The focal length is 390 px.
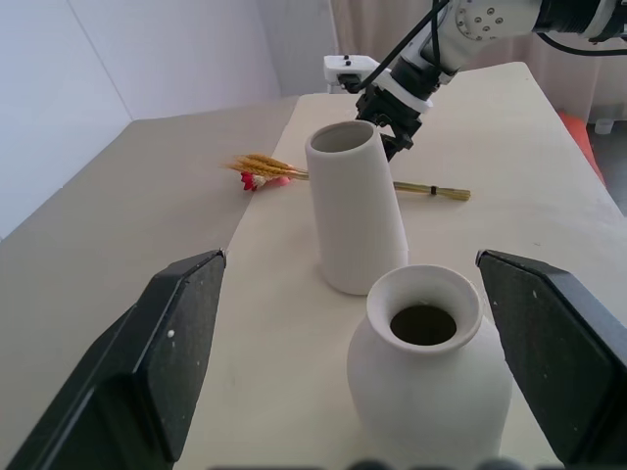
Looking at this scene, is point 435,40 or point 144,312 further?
point 435,40

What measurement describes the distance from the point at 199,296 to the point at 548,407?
0.239 ft

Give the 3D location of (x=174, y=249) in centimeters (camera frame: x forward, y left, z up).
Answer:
(46.8, 16.8, -1.4)

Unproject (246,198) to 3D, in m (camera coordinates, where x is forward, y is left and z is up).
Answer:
(0.519, 0.090, 0.053)

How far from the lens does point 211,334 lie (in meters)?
0.090

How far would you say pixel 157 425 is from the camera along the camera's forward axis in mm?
63

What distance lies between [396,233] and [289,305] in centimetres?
11.7

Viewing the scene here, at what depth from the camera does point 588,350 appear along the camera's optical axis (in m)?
0.062

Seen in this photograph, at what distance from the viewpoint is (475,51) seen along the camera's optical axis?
0.351 metres

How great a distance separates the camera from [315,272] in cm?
38.3

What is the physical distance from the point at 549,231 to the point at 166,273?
370 millimetres

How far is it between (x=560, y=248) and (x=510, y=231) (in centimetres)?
4.4

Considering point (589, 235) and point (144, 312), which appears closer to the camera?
point (144, 312)

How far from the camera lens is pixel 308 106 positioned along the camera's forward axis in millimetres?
724

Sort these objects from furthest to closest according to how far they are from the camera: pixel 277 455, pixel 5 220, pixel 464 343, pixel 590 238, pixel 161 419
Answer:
pixel 5 220 → pixel 590 238 → pixel 277 455 → pixel 464 343 → pixel 161 419

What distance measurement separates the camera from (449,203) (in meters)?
0.415

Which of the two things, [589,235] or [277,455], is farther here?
[589,235]

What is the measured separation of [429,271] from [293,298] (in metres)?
0.206

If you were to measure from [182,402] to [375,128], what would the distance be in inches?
9.89

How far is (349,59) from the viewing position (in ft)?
1.376

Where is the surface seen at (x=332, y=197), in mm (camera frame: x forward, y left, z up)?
(291, -14, 31)

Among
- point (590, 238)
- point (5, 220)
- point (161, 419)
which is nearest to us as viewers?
point (161, 419)

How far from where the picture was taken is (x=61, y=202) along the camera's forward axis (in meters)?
0.660
